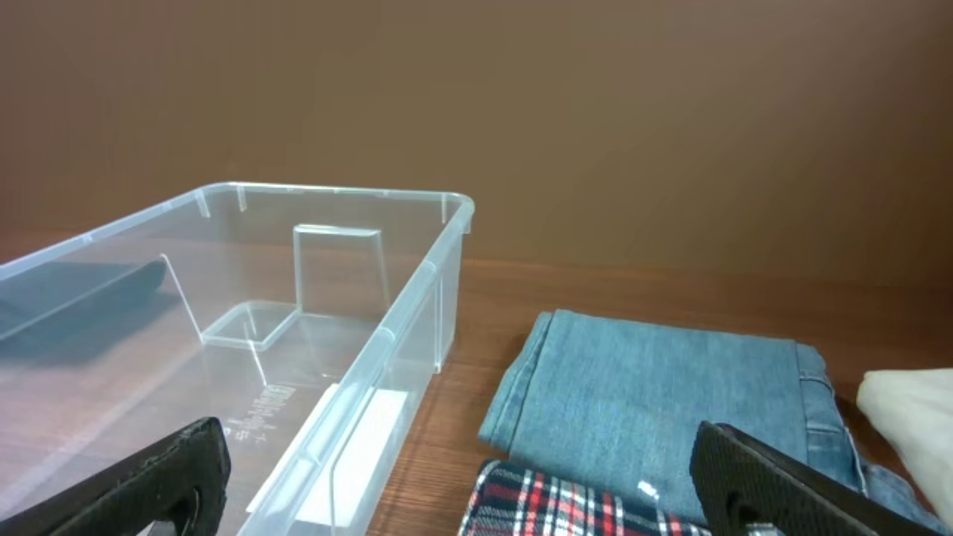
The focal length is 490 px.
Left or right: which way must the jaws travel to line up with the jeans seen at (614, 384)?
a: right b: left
a: right
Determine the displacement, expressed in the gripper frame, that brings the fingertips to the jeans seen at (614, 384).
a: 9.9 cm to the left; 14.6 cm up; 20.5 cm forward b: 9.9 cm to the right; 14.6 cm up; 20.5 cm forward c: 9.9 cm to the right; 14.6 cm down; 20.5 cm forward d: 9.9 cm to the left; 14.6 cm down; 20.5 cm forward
c: 9.9 cm to the right; 14.6 cm down; 20.5 cm forward
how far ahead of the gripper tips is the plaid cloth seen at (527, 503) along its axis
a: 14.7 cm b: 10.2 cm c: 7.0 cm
b: 10.2 cm
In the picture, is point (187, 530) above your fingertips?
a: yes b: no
b: no
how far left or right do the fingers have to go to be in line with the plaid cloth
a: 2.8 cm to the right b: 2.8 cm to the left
a: 2.8 cm to the right
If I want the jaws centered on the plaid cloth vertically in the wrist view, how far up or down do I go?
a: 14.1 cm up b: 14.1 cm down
b: 14.1 cm down
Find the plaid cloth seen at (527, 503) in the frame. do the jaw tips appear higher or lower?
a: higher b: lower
a: higher
